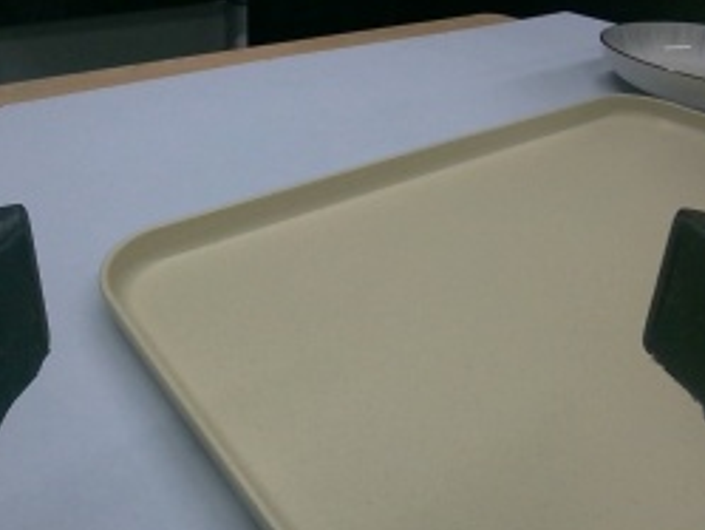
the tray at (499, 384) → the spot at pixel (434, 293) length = 5 centimetres.
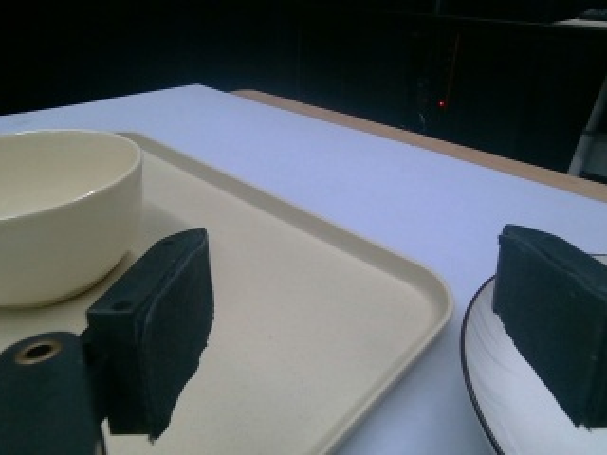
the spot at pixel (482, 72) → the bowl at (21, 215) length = 181 centimetres.
